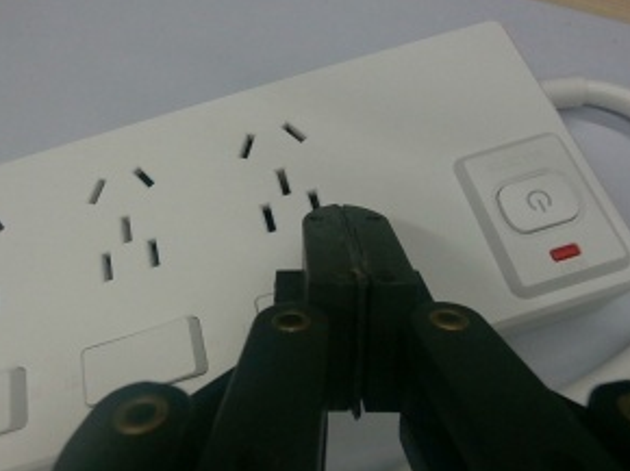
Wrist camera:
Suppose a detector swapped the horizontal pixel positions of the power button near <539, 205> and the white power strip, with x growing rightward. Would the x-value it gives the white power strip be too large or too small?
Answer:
too large
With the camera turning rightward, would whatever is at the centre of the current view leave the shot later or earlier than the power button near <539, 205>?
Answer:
earlier
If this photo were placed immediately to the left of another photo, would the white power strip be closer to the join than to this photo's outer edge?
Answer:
no
